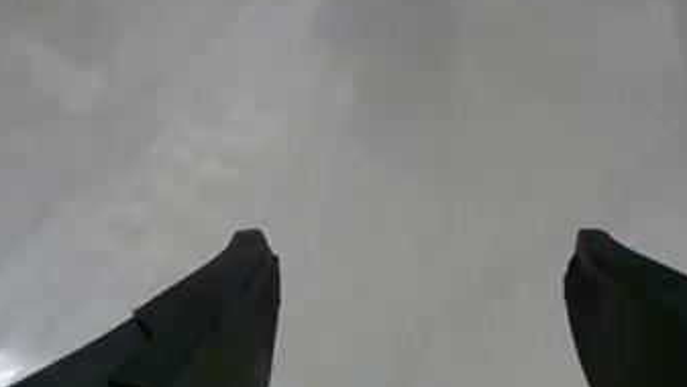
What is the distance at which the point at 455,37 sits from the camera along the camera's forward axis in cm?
33.7

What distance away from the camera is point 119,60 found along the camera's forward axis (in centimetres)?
27.6

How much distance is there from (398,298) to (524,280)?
6.0 cm

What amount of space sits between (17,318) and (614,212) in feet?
0.84

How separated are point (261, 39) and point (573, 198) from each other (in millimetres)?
165

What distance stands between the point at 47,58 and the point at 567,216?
0.780 ft

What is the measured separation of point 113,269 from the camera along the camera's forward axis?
0.783 feet

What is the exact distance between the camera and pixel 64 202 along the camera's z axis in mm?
244

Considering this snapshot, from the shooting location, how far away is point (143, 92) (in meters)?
0.27

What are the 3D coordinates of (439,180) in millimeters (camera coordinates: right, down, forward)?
(43, -6, 295)

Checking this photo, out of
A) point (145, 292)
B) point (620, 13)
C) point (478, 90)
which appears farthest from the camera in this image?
point (620, 13)

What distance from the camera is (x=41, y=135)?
0.25 meters

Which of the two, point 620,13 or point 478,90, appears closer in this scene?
point 478,90

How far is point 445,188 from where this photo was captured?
0.967 feet

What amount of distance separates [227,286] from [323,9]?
25.8 centimetres

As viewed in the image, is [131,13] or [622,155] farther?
[622,155]

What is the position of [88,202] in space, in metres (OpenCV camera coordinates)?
(-0.094, 0.003, 0.247)

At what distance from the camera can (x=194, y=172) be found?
264mm

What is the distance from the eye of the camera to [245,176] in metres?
0.27

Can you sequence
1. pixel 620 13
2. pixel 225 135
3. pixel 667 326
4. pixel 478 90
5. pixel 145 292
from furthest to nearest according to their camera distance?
pixel 620 13 > pixel 478 90 > pixel 225 135 > pixel 145 292 > pixel 667 326

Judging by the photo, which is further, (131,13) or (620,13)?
(620,13)

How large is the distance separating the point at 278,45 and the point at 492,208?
12.3 cm

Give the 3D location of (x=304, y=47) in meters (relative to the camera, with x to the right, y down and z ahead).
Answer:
(-0.018, -0.069, 0.307)
